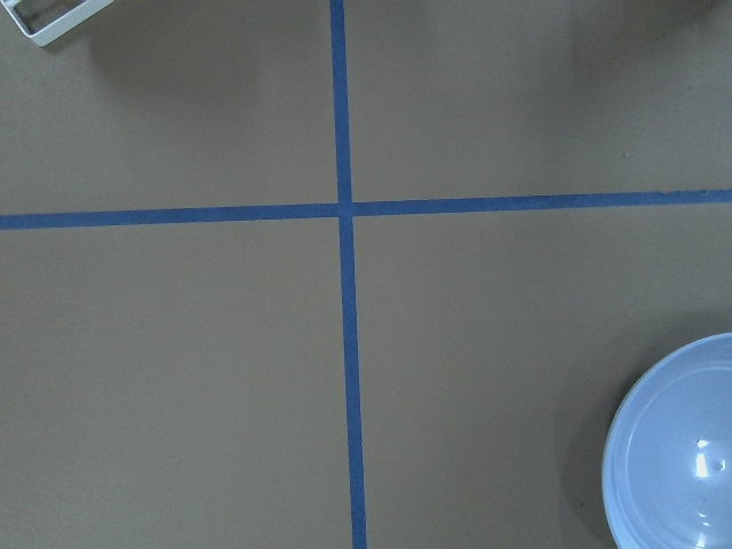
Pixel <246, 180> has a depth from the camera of 37.4 cm.
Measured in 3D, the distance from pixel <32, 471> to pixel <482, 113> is 40.1 cm.
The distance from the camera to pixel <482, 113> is 38.4 cm.
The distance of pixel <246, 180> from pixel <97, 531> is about 26.3 cm.
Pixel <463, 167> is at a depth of 38.3 cm.
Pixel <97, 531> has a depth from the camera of 36.5 cm.
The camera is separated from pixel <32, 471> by 36.3 cm.
